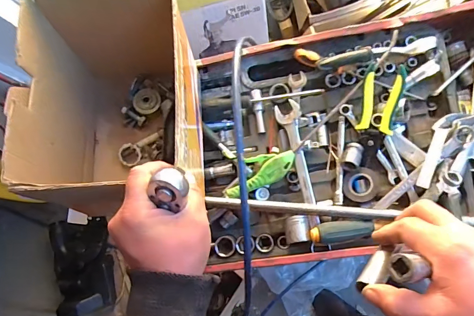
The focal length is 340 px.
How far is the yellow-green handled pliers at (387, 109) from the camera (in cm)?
54.3
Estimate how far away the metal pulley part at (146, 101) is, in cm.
57.5
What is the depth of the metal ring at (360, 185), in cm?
56.3
